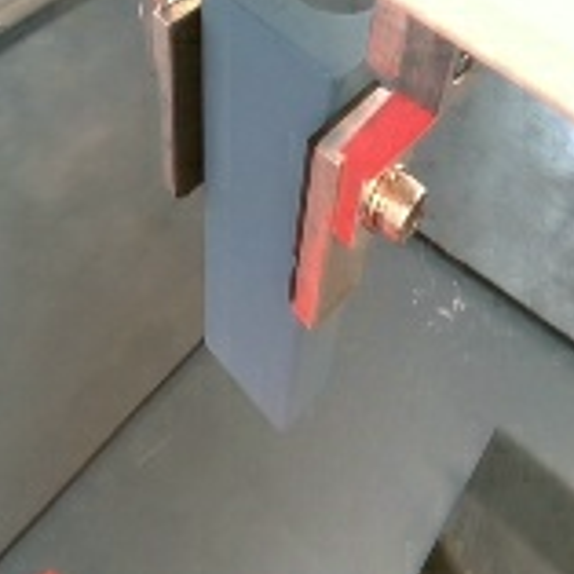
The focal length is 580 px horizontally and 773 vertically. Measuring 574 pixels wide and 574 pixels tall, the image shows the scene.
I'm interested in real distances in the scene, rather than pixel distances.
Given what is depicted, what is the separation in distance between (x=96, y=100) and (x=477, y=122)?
324 mm

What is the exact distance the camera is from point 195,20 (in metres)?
0.136

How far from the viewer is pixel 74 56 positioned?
0.398 meters

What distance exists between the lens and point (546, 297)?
49.6 cm

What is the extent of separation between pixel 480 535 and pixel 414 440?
2.67 inches

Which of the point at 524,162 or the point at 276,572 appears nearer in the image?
the point at 276,572

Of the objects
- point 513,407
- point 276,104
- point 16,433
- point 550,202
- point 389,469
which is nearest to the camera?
point 276,104

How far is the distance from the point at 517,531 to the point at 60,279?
338mm

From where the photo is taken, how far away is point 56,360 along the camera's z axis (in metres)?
0.381

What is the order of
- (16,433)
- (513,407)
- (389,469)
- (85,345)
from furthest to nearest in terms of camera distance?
(513,407) > (389,469) > (85,345) > (16,433)

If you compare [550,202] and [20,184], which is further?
[550,202]

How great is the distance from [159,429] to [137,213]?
0.123 metres

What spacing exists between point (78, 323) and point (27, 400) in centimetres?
5.3

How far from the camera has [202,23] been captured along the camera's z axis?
136 millimetres

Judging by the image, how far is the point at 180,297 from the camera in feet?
1.465

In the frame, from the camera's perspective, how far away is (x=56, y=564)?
35.9 centimetres

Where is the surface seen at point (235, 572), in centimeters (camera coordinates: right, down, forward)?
(-3.4, 14.2, 37.0)

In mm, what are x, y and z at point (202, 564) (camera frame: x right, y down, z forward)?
(-56, 140, 371)

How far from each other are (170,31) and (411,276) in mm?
415

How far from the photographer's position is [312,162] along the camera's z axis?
0.408 ft

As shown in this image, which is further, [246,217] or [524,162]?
[524,162]

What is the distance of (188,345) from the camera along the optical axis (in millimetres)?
450

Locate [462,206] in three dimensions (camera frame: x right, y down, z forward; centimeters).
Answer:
(15.2, -5.2, 52.7)
